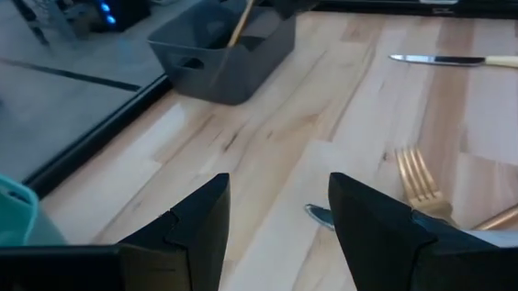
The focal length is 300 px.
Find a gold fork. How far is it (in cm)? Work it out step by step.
Location: (426, 199)
Opposite edges: (408, 199), (436, 183)
Apparent size = sqrt((436 - 408)^2 + (199 - 183)^2) = 32 px
True size: about 2.7 cm
Depth = focal length * true size / apparent size = 300 * 2.7 / 32 = 25.3 cm
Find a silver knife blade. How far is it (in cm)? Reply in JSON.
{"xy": [468, 61], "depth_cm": 35.5}
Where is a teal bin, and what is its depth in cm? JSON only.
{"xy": [5, 222], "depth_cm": 26.7}
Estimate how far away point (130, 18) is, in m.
2.956
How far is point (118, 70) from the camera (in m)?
2.330
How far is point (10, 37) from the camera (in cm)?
334.4
